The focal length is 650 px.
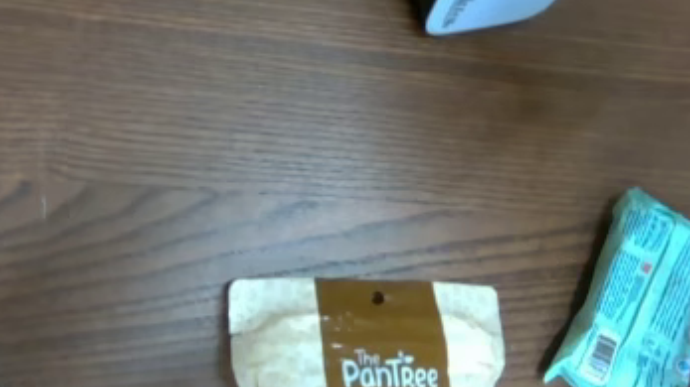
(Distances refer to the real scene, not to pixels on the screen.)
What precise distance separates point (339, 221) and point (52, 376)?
0.164 meters

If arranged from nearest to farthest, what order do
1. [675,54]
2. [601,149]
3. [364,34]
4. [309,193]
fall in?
[309,193] → [364,34] → [601,149] → [675,54]

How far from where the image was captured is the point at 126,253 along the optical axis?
0.325m

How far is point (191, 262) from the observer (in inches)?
13.08

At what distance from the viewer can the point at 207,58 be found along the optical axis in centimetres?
35.5

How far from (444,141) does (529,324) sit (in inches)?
4.61

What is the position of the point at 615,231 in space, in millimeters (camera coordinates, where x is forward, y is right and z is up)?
(381, 157, -22)

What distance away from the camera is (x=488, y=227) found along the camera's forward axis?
1.249 ft

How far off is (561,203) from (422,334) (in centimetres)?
13.0

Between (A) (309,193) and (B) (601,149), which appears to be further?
(B) (601,149)

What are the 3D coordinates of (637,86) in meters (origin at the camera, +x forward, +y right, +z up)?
(0.428, 0.191, 0.070)

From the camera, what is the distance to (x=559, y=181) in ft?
1.311

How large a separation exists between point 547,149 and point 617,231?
0.207 feet

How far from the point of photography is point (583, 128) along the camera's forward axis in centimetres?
41.1

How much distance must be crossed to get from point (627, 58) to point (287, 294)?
278mm

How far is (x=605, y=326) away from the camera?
0.363m

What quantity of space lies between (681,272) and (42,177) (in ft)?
1.166

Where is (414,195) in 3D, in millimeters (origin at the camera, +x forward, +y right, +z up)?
(372, 40, -1)

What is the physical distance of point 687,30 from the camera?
0.448 m

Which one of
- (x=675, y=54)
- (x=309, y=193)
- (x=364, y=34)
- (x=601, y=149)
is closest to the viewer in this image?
(x=309, y=193)

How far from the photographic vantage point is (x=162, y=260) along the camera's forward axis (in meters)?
0.328

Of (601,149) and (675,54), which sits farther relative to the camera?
(675,54)

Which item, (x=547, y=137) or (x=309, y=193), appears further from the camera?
(x=547, y=137)
